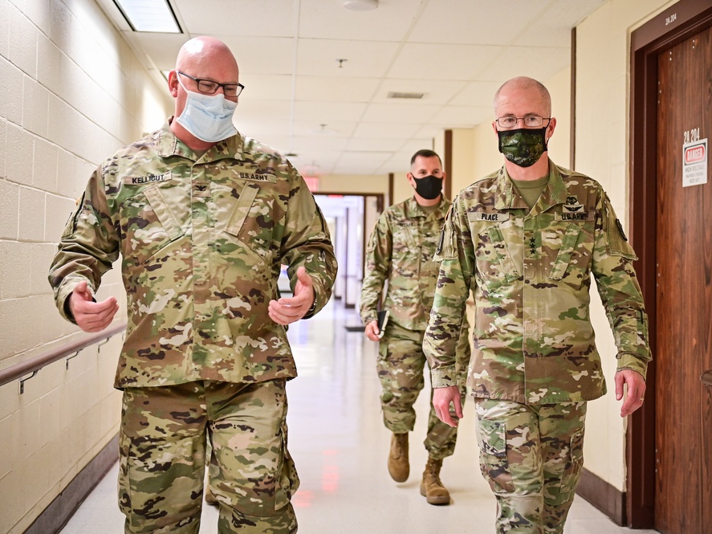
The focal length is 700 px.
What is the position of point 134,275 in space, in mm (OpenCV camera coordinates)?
(-599, 22, 1903)

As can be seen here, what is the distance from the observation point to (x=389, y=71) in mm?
5203

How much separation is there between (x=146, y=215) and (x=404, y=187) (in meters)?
9.85

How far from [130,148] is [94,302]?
0.51 metres

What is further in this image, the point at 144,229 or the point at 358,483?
the point at 358,483

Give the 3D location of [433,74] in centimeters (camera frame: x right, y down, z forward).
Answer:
(58, -146, 527)

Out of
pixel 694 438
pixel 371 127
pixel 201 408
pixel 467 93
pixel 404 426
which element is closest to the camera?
pixel 201 408

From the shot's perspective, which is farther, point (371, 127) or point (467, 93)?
point (371, 127)

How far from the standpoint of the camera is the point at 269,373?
188cm

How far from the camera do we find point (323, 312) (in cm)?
1607

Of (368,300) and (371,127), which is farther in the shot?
(371,127)

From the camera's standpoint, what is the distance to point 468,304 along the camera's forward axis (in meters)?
7.08

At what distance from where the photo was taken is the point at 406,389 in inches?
141

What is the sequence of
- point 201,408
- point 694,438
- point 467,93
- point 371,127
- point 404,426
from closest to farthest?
point 201,408 → point 694,438 → point 404,426 → point 467,93 → point 371,127

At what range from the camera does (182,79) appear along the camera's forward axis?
76.4 inches

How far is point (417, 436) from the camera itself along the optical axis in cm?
483

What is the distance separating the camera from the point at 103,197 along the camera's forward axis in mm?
1921

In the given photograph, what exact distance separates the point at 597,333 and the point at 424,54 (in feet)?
7.46

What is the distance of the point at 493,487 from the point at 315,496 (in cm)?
167

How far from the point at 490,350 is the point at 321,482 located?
199 centimetres

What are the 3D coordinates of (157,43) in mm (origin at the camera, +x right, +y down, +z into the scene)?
(-1300, -1464, 4609)

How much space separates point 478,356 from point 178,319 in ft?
2.93

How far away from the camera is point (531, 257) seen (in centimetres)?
206
